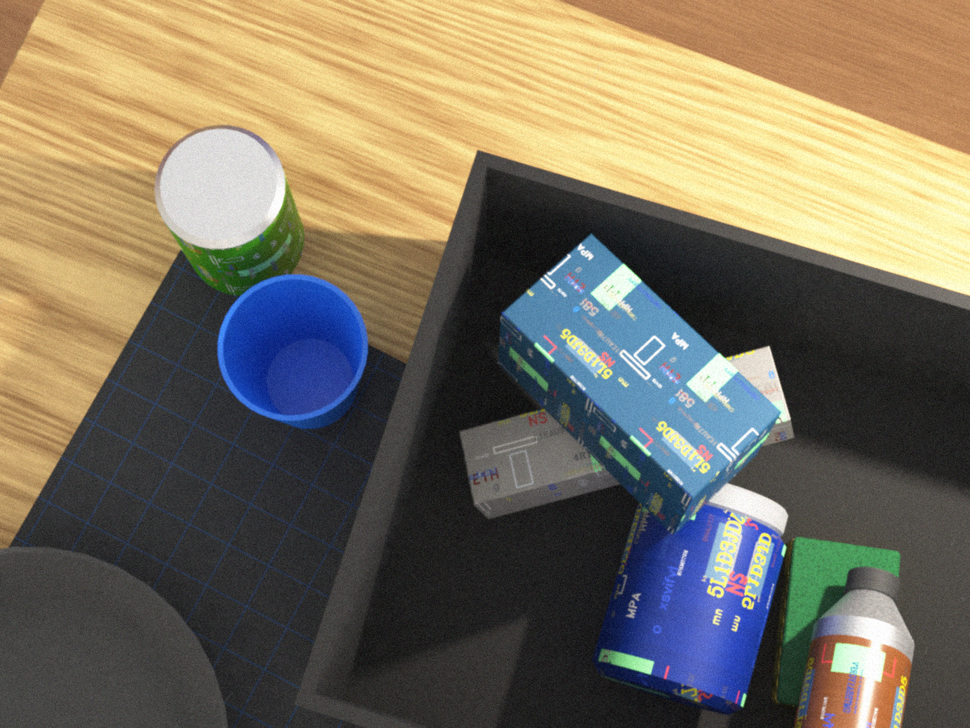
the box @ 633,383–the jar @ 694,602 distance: 13.4 cm
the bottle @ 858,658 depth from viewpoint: 87.2 cm
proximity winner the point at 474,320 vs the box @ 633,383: The box @ 633,383
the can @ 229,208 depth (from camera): 90.3 cm
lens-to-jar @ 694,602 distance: 87.4 cm
